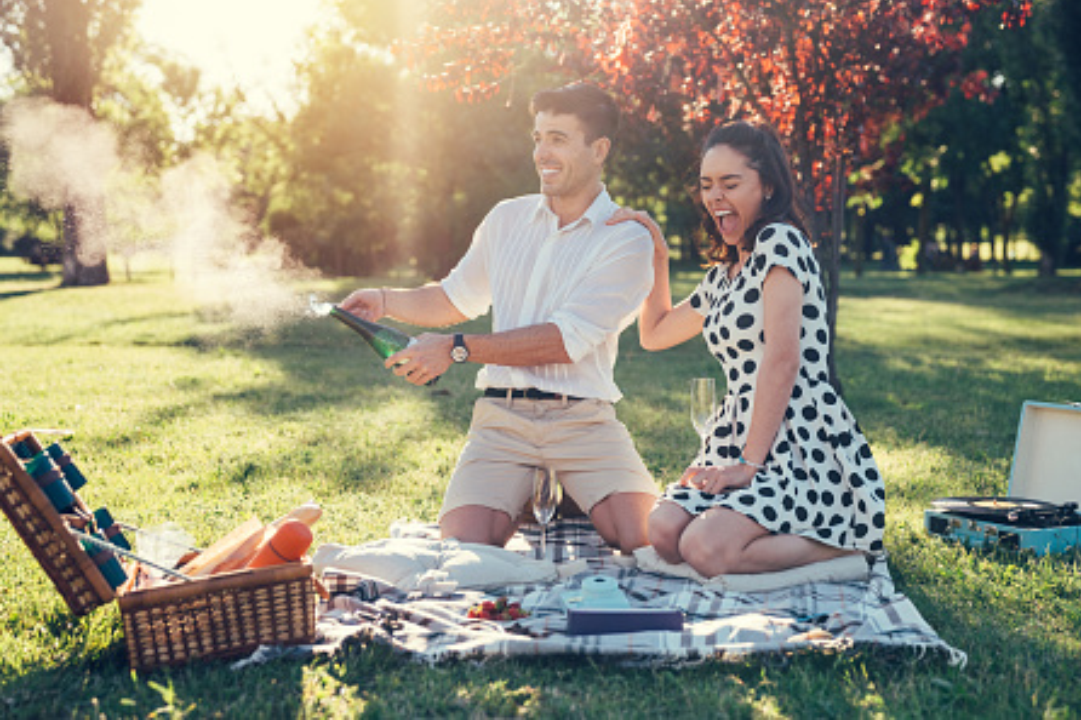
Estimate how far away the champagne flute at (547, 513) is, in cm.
444.9
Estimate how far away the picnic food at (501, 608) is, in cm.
404.7
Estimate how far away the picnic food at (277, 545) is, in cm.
375.9
